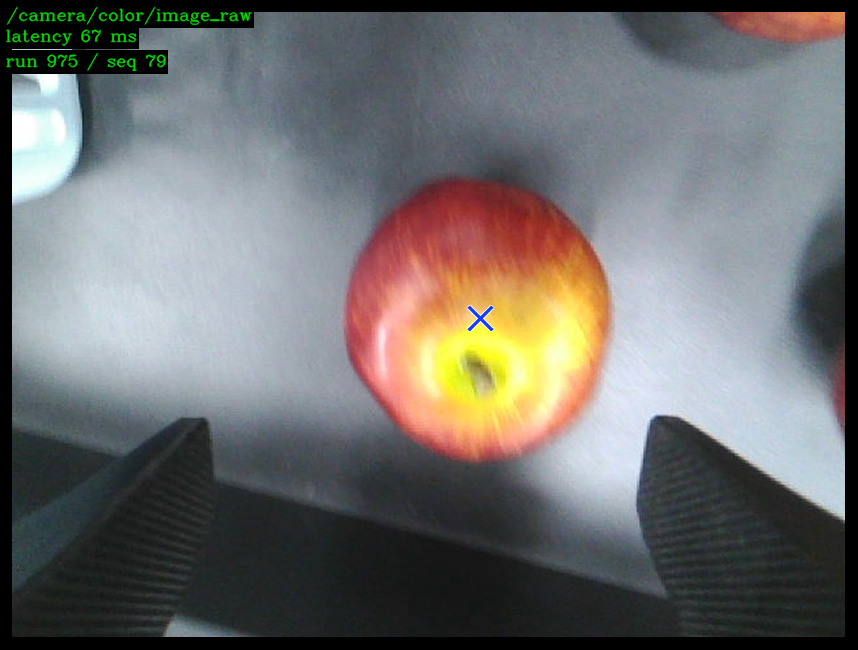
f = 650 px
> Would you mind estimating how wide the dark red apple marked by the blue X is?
Approximately 64mm
